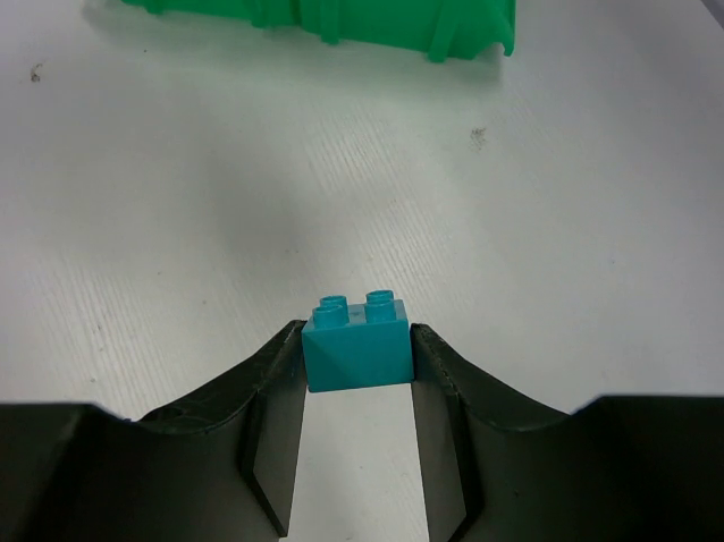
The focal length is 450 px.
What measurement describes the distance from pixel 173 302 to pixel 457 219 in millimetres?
215

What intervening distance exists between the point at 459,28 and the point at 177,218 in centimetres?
25.5

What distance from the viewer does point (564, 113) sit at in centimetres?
36.7

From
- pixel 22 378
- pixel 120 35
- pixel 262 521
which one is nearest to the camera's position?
pixel 262 521

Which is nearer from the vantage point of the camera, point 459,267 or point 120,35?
point 459,267

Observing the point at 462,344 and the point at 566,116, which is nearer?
the point at 462,344

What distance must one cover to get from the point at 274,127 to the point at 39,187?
0.180 meters

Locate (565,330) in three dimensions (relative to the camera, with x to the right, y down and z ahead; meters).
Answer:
(0.147, 0.043, 0.323)

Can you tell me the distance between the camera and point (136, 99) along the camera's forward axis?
13.68 inches

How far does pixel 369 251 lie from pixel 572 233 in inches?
6.17

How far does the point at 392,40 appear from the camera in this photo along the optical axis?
0.364 m

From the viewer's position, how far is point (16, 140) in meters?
0.333

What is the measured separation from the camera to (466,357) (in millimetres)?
314

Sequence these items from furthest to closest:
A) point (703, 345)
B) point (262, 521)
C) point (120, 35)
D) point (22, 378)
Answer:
point (120, 35) > point (703, 345) > point (22, 378) > point (262, 521)

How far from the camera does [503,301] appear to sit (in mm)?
325

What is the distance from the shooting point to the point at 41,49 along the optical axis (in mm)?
353

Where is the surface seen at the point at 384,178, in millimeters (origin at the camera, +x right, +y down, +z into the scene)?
(17, -71, 343)

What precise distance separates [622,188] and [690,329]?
0.383ft

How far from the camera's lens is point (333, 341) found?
130 mm

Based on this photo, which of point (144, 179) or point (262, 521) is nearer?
point (262, 521)

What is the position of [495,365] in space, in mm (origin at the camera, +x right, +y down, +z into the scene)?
(93, 66, 314)

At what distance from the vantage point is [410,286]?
0.324 meters

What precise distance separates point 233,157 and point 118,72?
0.121 m
